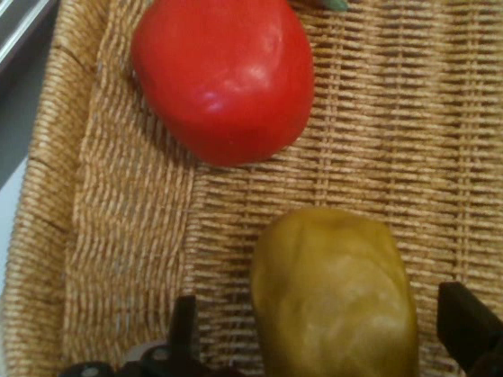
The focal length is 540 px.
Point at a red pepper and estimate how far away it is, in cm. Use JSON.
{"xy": [224, 76], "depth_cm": 19.5}
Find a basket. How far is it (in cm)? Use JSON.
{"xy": [108, 234], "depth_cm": 22.4}
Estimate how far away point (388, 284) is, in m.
0.186
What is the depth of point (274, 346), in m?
0.191
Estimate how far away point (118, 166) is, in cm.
23.0
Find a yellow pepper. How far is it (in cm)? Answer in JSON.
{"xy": [334, 301], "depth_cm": 18.4}
